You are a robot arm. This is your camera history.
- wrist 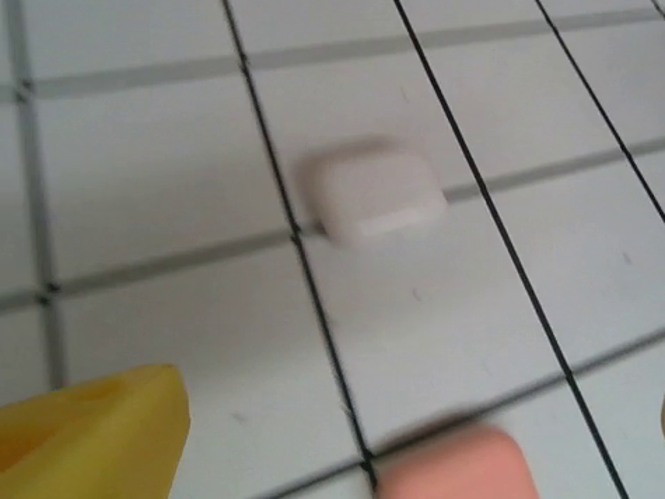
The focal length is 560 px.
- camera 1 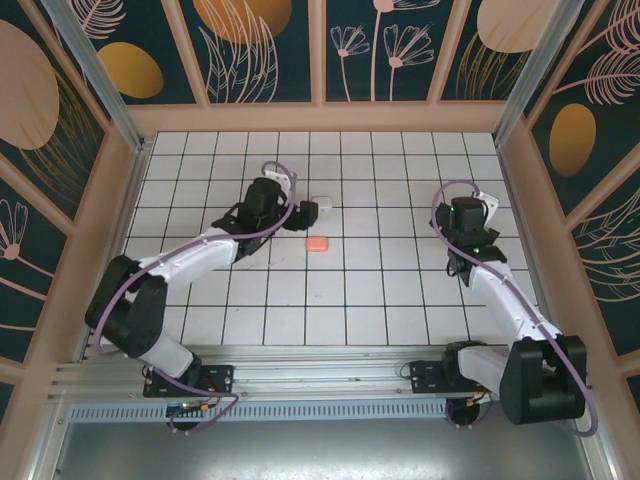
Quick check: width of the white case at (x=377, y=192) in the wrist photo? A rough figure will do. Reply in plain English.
Around 62 millimetres, I'd say.

